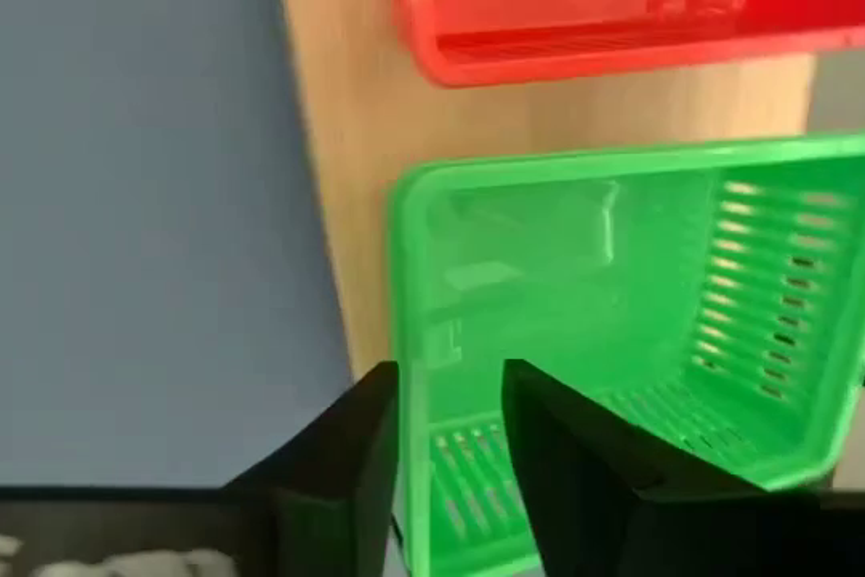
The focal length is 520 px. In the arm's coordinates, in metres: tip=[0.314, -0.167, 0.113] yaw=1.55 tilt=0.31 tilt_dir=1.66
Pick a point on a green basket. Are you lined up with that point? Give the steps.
Green basket: pixel (638, 305)
Spot straight below the gripper: (371, 288)
Gap right in the picture ≈ 0.108 m
Gap up in the picture ≈ -0.018 m
Picture right, in the arm's axes = (cos(yaw), sin(yaw)) = (cos(1.55), sin(1.55)) = (0.021, 1.000)
Picture up, in the arm's axes = (-sin(yaw), cos(yaw)) = (-1.000, 0.021)
Move = gap right * picture right + gap up * picture up = 0.108 * (0.021, 1.000) + (-0.018) * (-1.000, 0.021) = (0.020, 0.108) m
New position = tip + move = (0.314, -0.167) + (0.020, 0.108) = (0.334, -0.059) m
Length of the move = sqrt(0.020^2 + 0.108^2) = 0.110 m
Lined up (within 0.02 m)? 0.110 >= 0.02, so no
